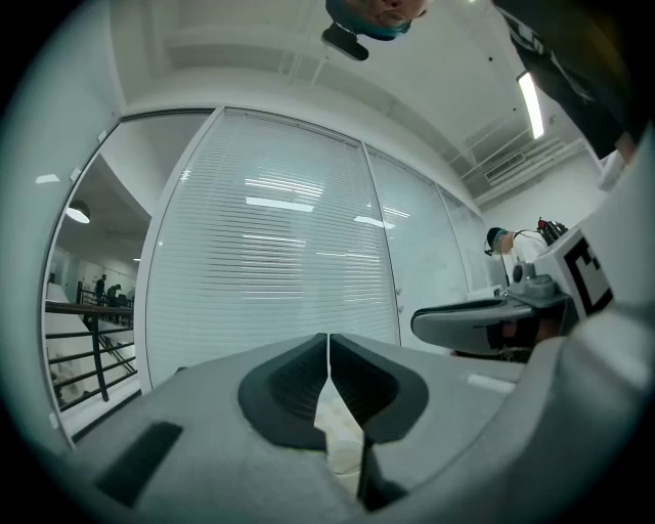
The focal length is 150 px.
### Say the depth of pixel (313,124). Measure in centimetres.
Maybe 95 cm.

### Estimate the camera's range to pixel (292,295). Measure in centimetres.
Looks like 59 cm.

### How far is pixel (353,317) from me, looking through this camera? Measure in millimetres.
Depth: 663 mm.

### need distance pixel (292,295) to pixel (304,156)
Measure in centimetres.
82 cm

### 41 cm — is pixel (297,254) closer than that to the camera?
nope

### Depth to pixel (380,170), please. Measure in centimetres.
I'd estimate 111 cm.

